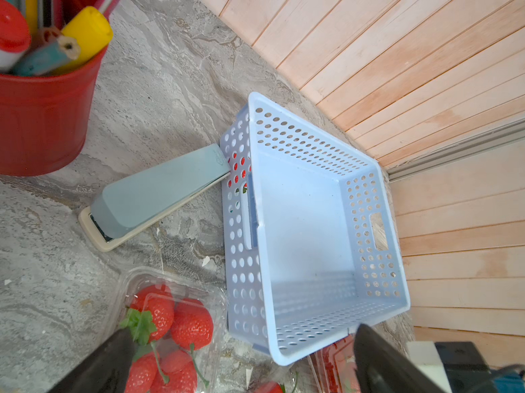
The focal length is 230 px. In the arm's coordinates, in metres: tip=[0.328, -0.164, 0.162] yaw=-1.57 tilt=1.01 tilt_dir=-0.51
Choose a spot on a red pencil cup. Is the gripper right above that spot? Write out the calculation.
Red pencil cup: pixel (10, 122)
Spot straight below the gripper: (154, 318)
Gap right in the image ~ -0.102 m
Gap up in the image ~ 0.094 m
Image right, in the arm's axes = (cos(yaw), sin(yaw)) = (cos(-1.57), sin(-1.57)) = (0.001, -1.000)
Image up, in the arm's axes = (-sin(yaw), cos(yaw)) = (1.000, 0.001)
Move = gap right * image right + gap up * image up = -0.102 * (0.001, -1.000) + 0.094 * (1.000, 0.001) = (0.094, 0.102) m
New position = tip + move = (0.328, -0.164) + (0.094, 0.102) = (0.422, -0.062) m
Distance to move = sqrt(0.094**2 + 0.102**2) = 0.139 m
Lined up (within 0.02 m)? 0.139 >= 0.02, so no
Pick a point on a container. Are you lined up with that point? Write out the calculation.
Container: pixel (314, 270)
Spot straight below the gripper: (154, 318)
Gap right in the image ~ 0.262 m
Gap up in the image ~ 0.053 m
Image right, in the arm's axes = (cos(yaw), sin(yaw)) = (cos(-1.57), sin(-1.57)) = (0.001, -1.000)
Image up, in the arm's axes = (-sin(yaw), cos(yaw)) = (1.000, 0.001)
Move = gap right * image right + gap up * image up = 0.262 * (0.001, -1.000) + 0.053 * (1.000, 0.001) = (0.053, -0.262) m
New position = tip + move = (0.328, -0.164) + (0.053, -0.262) = (0.381, -0.426) m
Distance to move = sqrt(0.053**2 + (-0.262)**2) = 0.267 m
Lined up (within 0.02 m)? 0.267 >= 0.02, so no
